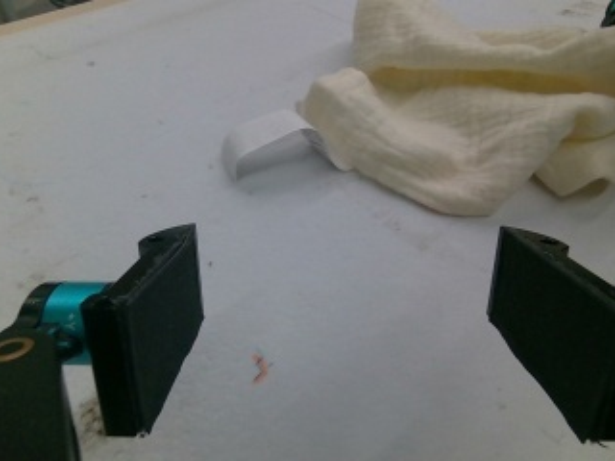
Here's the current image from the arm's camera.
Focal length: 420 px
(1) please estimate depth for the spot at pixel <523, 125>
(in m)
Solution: Approx. 0.206 m
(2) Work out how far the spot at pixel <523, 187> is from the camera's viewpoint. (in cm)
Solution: Approx. 22.3 cm
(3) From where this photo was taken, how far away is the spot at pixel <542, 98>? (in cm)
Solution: Approx. 21.1 cm
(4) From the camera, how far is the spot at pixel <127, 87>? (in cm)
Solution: Approx. 28.6 cm
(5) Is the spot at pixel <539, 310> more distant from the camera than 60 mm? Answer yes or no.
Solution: Yes
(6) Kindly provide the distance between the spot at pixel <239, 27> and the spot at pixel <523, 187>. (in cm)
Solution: Approx. 26.9 cm
